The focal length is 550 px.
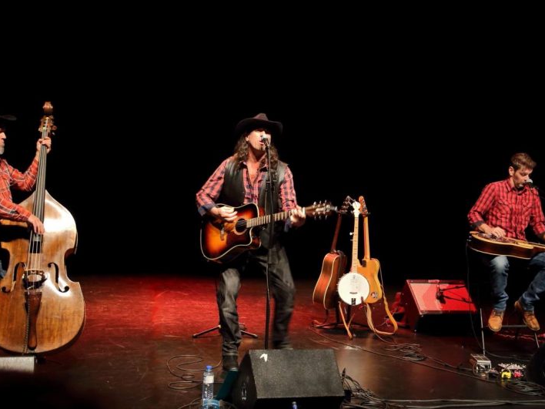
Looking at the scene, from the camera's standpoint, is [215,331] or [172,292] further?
[172,292]

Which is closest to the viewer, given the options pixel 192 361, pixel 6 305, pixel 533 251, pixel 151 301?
pixel 6 305

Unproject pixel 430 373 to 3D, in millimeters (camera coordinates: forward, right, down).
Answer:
(4688, 1348, 1439)

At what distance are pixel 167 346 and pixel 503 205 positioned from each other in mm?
3949

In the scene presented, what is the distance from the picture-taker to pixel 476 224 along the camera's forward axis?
6.12 metres

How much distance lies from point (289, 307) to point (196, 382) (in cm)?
92

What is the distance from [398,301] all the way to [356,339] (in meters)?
1.15

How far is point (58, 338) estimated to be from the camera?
4.10 meters

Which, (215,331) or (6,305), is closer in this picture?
(6,305)

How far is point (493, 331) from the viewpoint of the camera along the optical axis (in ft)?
20.0

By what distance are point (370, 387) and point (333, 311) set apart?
2.82 metres

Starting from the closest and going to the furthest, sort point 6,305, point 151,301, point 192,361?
1. point 6,305
2. point 192,361
3. point 151,301

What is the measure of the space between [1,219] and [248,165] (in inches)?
77.5

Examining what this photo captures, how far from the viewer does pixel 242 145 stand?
15.1ft

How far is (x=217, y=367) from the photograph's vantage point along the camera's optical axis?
15.1 feet

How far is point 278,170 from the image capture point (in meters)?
4.41

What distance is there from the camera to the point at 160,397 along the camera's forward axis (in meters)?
3.85

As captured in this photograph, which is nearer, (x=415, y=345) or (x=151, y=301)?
(x=415, y=345)

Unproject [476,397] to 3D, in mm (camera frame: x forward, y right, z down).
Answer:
(4127, 1531, 1444)

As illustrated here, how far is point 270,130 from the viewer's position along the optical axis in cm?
464

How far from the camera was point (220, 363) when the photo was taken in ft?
15.5

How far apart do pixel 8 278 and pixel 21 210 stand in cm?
51

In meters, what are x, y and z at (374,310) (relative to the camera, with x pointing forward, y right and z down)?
(7.48, 1.39, 1.44)
